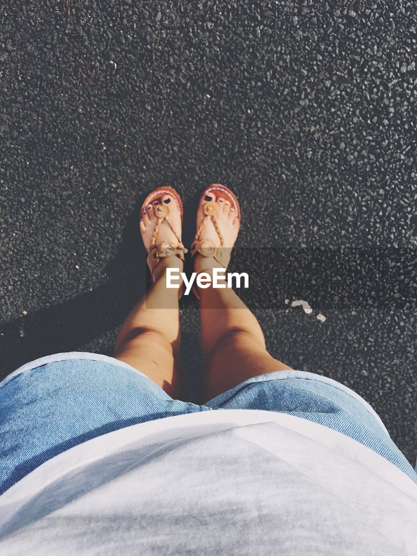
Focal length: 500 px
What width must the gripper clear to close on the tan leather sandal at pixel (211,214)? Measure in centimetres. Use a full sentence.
The tan leather sandal at pixel (211,214) measures 8.0 centimetres across.
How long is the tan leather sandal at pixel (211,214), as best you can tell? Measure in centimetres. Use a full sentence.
The physical length of the tan leather sandal at pixel (211,214) comes to roughly 23.0 centimetres.
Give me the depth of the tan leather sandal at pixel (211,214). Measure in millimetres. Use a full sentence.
From the lens, the tan leather sandal at pixel (211,214) is about 966 millimetres away.
